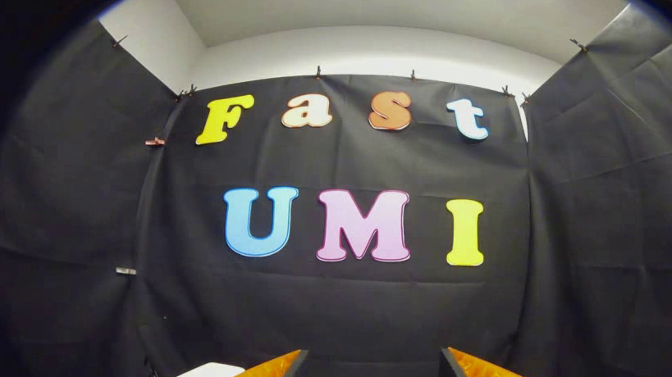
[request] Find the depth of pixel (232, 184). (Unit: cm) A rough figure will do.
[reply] Roughly 114 centimetres
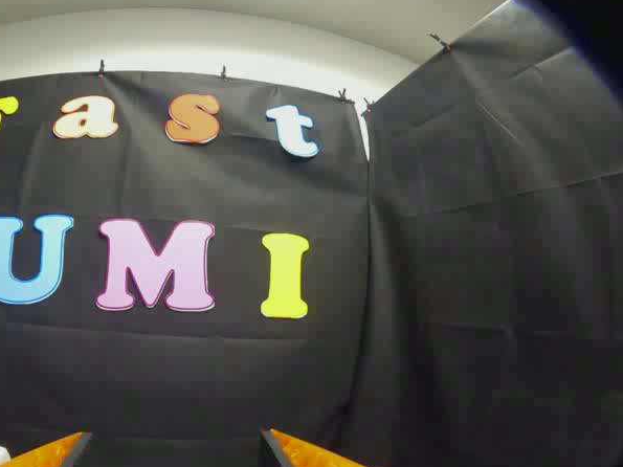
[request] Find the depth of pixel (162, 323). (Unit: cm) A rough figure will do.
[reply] Roughly 88 centimetres
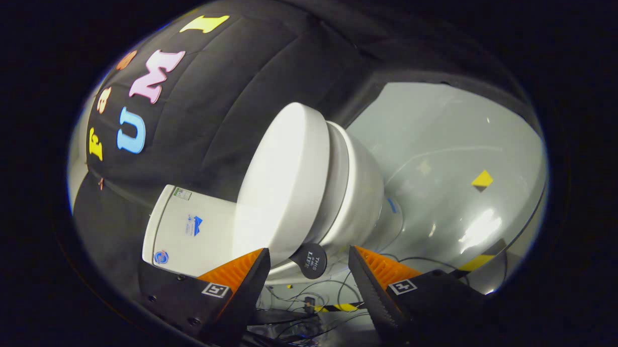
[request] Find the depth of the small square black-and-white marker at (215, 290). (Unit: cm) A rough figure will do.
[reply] Roughly 6 centimetres
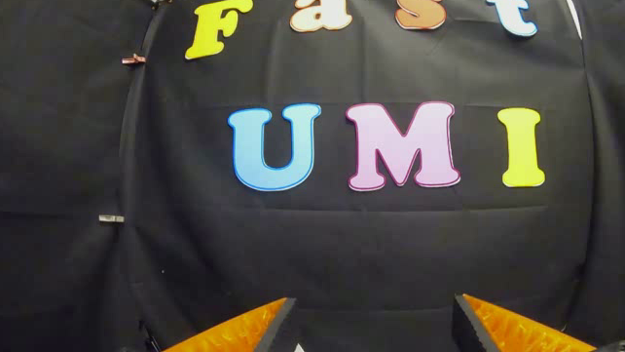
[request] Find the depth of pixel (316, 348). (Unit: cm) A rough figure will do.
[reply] Roughly 96 centimetres
